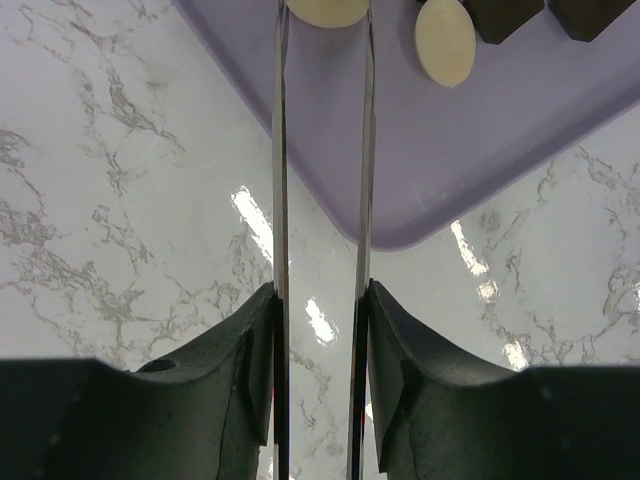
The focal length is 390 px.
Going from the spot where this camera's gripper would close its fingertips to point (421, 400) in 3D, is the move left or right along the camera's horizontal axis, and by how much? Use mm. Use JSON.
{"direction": "right", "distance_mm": 17}

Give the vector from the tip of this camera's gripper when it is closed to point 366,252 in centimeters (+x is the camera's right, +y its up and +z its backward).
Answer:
(2.5, 1.2, -7.7)

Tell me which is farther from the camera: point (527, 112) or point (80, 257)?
point (80, 257)

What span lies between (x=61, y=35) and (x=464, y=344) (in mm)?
289

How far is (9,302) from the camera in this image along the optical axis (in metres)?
0.246

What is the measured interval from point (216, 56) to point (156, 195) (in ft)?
0.276

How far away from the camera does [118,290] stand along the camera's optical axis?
0.797ft

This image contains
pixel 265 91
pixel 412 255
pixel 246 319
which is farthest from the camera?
pixel 412 255

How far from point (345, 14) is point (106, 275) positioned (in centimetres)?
20.1

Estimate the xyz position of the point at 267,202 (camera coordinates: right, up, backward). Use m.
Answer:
(-0.033, 0.022, -0.225)

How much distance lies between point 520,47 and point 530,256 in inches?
4.60

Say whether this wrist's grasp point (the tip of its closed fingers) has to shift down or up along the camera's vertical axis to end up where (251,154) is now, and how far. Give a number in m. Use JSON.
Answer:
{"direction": "up", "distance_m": 0.067}

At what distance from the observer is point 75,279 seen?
241 mm

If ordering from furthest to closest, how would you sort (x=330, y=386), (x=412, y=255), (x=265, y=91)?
(x=330, y=386) > (x=412, y=255) > (x=265, y=91)

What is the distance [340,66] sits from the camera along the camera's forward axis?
0.654ft

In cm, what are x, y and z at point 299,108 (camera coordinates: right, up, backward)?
(-1.4, 7.0, -20.6)

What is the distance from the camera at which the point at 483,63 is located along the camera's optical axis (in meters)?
0.199

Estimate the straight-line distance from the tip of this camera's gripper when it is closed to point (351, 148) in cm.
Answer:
9.5

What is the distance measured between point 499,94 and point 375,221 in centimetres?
9.3

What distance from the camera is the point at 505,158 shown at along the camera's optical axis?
214 millimetres

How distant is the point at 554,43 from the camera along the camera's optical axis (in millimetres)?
195

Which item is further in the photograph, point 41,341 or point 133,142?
point 41,341

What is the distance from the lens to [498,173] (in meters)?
0.216

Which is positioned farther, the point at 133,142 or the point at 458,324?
the point at 458,324

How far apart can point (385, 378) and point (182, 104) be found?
17.9 cm

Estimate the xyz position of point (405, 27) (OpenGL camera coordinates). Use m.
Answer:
(0.040, 0.106, -0.194)

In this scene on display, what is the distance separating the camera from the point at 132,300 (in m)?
0.245
